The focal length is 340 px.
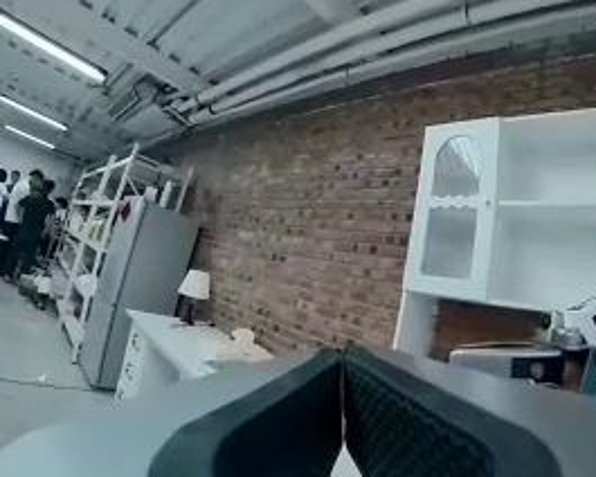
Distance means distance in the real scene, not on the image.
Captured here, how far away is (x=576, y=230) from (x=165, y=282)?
2692 millimetres

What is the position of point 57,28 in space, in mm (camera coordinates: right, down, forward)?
(-2313, -1853, 2504)

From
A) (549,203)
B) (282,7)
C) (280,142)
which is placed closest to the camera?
(549,203)

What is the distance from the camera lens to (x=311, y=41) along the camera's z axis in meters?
1.784

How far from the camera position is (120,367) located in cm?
247.7

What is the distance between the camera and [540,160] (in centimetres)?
109.0

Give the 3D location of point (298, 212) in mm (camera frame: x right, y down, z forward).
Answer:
(-2, -162, 2150)

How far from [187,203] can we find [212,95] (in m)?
1.116

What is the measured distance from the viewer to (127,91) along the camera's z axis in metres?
3.482

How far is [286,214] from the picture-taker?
2220 mm

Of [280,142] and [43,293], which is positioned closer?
[280,142]

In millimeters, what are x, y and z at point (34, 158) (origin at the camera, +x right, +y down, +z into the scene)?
(-4941, -1321, 5513)

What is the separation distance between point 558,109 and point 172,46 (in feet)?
10.037

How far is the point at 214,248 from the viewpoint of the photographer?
8.967 ft

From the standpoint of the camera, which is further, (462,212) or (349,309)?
(349,309)

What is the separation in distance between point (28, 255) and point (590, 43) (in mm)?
6215

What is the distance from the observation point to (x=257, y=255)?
232.4cm

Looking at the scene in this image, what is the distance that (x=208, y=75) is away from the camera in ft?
10.327

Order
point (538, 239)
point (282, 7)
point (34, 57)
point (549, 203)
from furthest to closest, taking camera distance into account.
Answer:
point (34, 57) → point (282, 7) → point (538, 239) → point (549, 203)

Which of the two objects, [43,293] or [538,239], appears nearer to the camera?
[538,239]

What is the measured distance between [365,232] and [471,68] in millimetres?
1049

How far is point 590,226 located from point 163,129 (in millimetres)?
4419

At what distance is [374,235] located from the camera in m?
1.695
